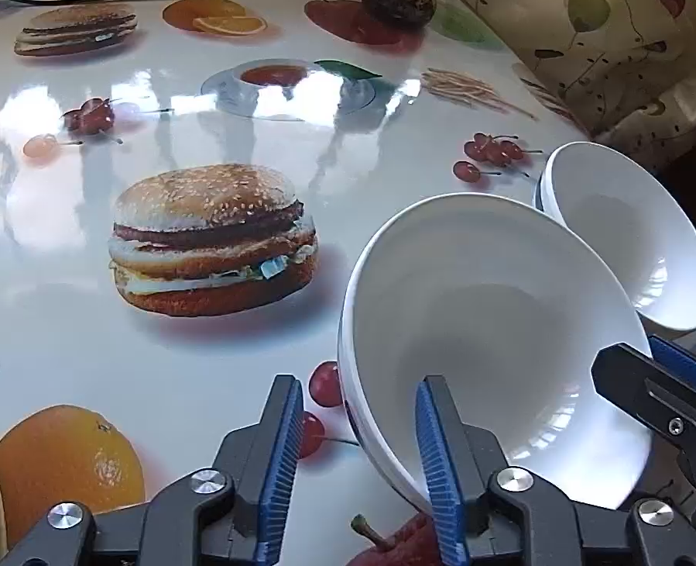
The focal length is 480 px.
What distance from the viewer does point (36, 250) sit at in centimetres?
17.9

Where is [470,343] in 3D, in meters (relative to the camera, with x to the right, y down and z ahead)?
(0.040, 0.020, 0.150)

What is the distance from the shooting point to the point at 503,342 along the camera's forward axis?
0.504ft

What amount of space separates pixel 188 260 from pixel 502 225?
0.425 feet

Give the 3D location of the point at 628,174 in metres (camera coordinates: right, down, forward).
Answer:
(0.155, -0.059, 0.226)

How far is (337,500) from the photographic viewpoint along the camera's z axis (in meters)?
0.162

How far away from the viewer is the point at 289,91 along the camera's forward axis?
0.276 m

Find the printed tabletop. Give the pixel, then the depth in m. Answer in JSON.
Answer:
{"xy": [172, 114], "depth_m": 0.242}

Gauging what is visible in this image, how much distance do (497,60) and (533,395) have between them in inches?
13.19

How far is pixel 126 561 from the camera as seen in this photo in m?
0.062

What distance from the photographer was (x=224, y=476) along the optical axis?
0.081 m

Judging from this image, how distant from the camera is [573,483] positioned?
0.130m

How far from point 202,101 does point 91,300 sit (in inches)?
5.43

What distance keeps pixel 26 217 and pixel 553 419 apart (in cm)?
23.6

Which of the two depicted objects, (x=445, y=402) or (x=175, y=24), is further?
(x=175, y=24)

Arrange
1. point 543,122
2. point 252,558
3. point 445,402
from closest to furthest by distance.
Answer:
point 252,558 < point 445,402 < point 543,122

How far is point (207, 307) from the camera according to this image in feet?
0.621

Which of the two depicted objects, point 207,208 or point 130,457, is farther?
point 207,208
